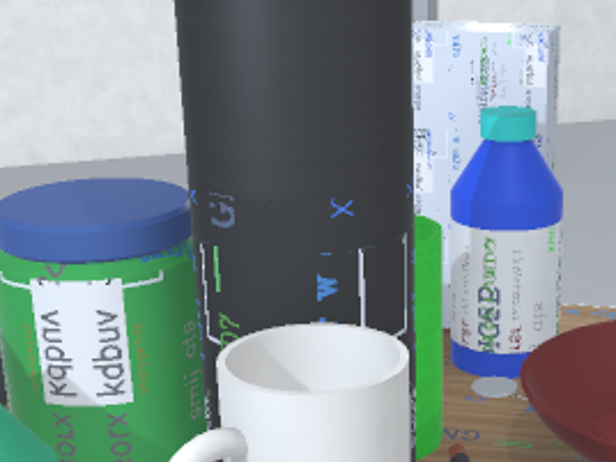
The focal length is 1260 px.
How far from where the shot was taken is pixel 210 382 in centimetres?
50.5

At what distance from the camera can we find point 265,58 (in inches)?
17.54

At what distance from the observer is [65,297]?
49.4cm

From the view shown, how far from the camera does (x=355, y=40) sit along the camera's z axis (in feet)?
1.469

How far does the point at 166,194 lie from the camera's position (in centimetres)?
53.5

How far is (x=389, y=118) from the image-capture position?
0.465 meters

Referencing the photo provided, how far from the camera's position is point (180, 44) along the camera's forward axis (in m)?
0.473

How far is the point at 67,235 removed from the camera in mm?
491
